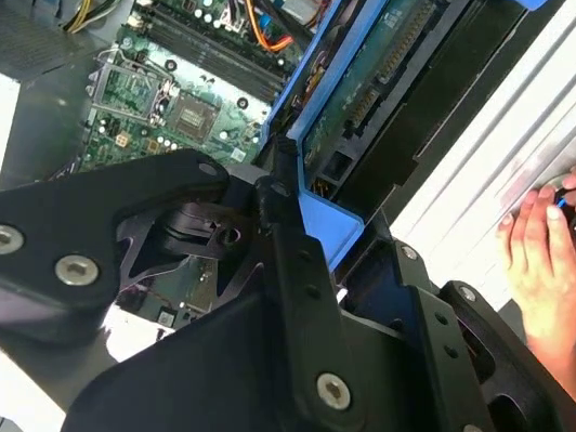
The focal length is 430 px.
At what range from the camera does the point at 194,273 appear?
0.437 meters

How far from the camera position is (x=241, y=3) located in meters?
0.334

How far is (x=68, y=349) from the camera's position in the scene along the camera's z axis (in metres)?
0.065

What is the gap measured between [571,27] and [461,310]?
1.334 feet

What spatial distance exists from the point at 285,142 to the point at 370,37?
44 millimetres

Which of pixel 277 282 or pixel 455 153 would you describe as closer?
pixel 277 282

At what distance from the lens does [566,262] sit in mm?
441

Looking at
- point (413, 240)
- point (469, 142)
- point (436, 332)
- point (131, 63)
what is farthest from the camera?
point (413, 240)

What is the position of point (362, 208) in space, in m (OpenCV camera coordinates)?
(0.023, -0.002, 0.131)

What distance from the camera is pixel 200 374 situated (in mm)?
65

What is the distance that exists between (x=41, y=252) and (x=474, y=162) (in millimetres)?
467

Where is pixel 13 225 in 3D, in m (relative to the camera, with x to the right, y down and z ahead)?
(-0.043, 0.002, 0.068)

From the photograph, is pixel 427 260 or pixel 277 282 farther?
pixel 427 260

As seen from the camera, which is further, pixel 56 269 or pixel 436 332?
pixel 436 332

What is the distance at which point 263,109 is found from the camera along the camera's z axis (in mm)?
421

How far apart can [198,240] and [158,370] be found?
4.7cm

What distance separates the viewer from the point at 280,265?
0.270 ft

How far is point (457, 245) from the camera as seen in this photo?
0.516 metres

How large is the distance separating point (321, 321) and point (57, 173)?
434 millimetres

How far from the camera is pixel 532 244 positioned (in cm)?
45.6

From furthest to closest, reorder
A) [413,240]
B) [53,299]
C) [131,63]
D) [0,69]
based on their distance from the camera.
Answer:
[413,240] > [131,63] > [0,69] > [53,299]

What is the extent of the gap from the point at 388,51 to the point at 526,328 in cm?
54.3

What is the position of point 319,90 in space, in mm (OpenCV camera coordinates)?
(11, -44, 150)
